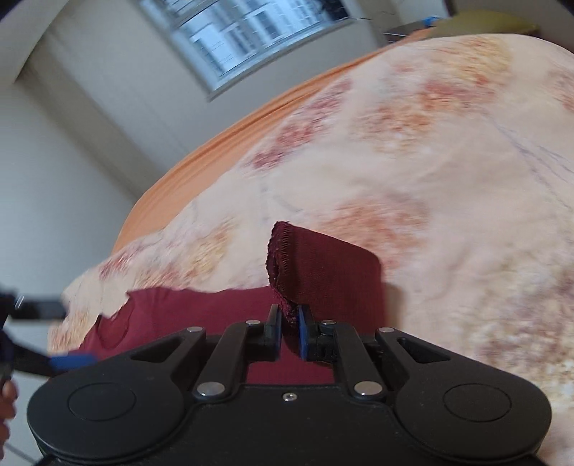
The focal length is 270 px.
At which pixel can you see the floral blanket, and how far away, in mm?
[448, 179], 259 mm

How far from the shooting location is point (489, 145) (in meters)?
0.228

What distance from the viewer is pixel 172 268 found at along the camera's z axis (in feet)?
1.560

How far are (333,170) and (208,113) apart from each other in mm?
2252

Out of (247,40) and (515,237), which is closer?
(515,237)

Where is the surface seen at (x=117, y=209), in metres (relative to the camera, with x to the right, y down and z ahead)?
(-1.714, -0.372, 2.231)

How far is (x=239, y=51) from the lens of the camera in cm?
209.8

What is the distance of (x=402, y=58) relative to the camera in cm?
32.8

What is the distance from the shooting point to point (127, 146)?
2.089 meters

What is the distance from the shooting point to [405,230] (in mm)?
269

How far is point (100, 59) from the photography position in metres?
1.485

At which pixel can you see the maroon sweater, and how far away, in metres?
(187, 312), 0.365 metres

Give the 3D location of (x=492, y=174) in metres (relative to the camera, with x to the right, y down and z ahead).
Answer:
(0.219, -0.080, 0.223)

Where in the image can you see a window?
(250, 28)

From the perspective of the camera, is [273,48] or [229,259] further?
[273,48]

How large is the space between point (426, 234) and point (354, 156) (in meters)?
0.157

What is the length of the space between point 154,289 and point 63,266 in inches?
70.61

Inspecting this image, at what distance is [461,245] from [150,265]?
55.4 cm

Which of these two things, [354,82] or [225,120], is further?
[225,120]

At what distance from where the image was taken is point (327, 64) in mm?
1966
